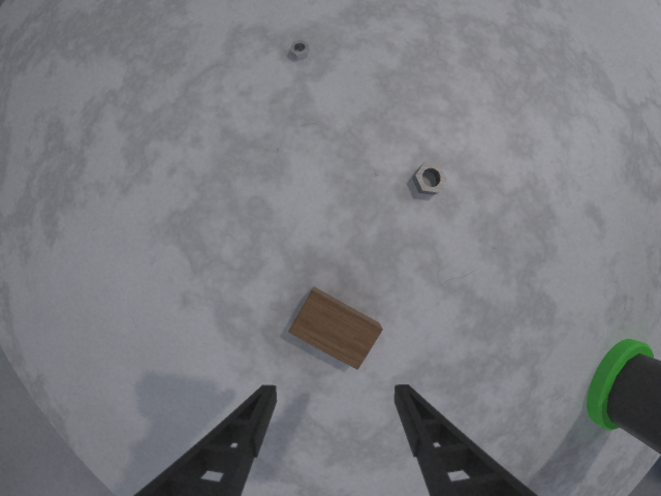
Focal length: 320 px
Question: Do you know how far the fingertips are from the block @ (336, 329), in centimeters? Leave out the unit.
Answer: 8.2

Question: find the forward offset of the nut @ (298, 45) from the fingertips along the gripper's axis
Report lengths in centimeters. Leave out the unit.
Answer: 10.4

Question: which way to nudge the arm for the nut @ (298, 45), left or right
Answer: left

Question: How far away along the pointing direction is the nut @ (437, 175) from the gripper fingertips, in centimeters? Leave out the unit.
Answer: 9.9

Question: In the direction the gripper is pointing, how far off is point (626, 55), in centimeters? Leave out the unit.
Answer: 10.9

Question: what in-plane offset gets the end effector aligned with the nut @ (437, 175) in the wrist cam view
Report lengths in centimeters.
Answer: 6.9 to the right / 10.1 up

